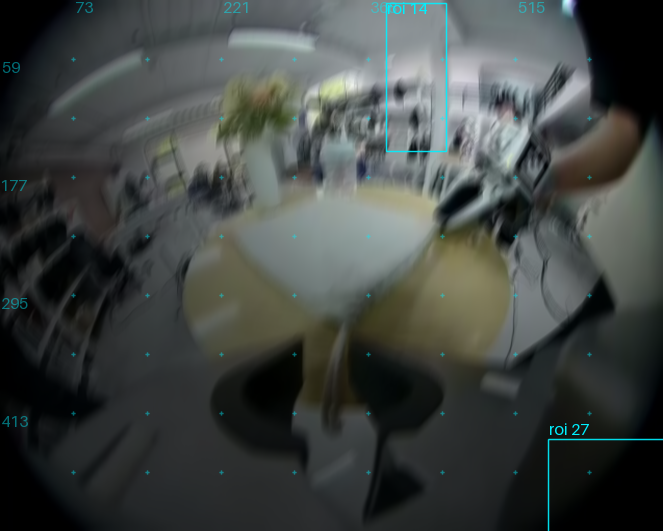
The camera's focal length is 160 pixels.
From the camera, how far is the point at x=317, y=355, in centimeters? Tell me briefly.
The point at x=317, y=355 sits about 11.2 centimetres away.
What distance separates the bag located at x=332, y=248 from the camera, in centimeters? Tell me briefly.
It's about 18.6 centimetres away.
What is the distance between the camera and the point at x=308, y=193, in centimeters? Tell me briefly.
The point at x=308, y=193 sits about 41.0 centimetres away.
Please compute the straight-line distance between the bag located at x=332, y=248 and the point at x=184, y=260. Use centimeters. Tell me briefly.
Somewhere around 163.4 centimetres.
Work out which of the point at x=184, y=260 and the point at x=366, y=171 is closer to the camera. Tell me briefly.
The point at x=184, y=260, by the look of it.
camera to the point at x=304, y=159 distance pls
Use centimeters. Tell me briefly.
Roughly 533.3 centimetres from the viewpoint.
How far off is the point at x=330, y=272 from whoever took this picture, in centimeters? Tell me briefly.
About 15.7 centimetres from the camera.
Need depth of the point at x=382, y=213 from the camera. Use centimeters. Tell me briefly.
Depth: 24.7 centimetres.
